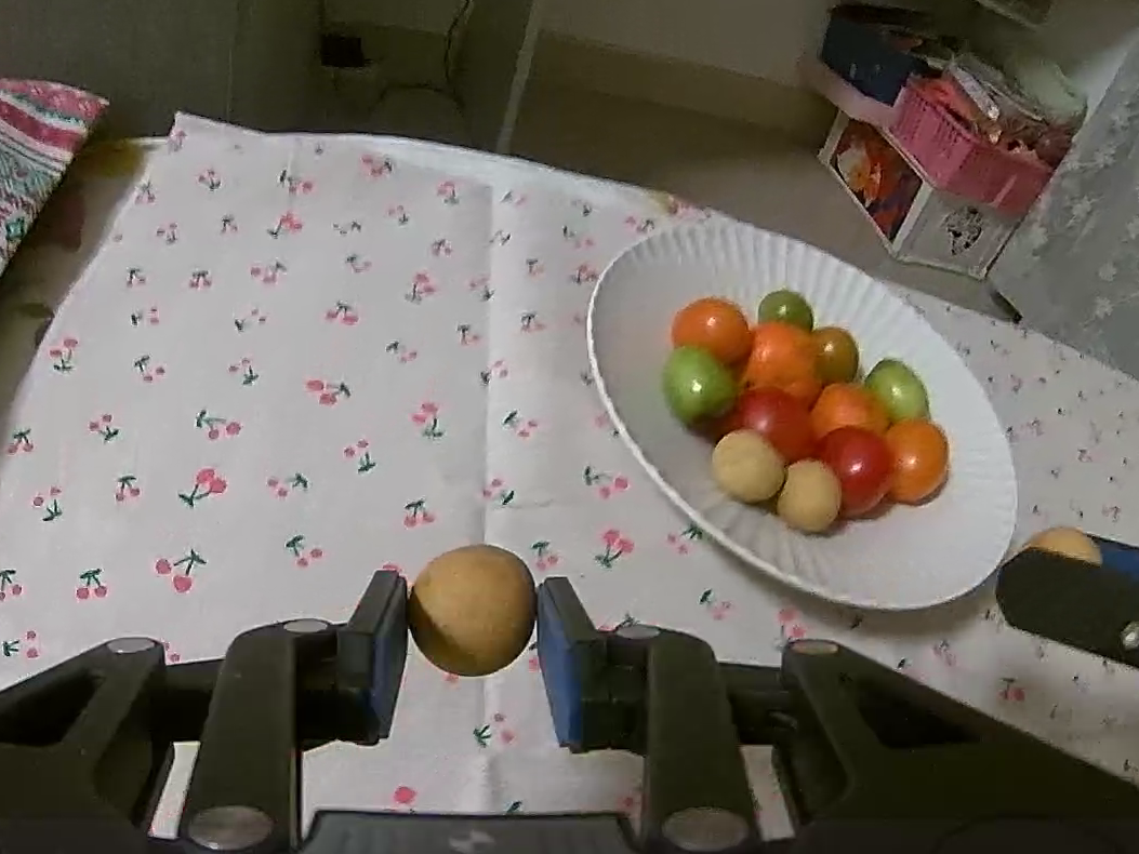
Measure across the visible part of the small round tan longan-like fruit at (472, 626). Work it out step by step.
Actual size ~ 2.4 cm
Endpoints: (472, 545), (472, 677)
Size in pixels = 677 - 545 = 132 px
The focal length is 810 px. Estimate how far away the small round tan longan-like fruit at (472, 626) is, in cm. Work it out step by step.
Depth = focal length * actual size / size in pixels = 810 * 2.4 / 132 = 14.7 cm
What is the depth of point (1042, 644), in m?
0.292
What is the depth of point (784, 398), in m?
0.297
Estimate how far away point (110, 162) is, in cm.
37.7
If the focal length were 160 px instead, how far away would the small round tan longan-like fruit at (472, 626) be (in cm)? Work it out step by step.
Depth = focal length * actual size / size in pixels = 160 * 2.4 / 132 = 2.9 cm
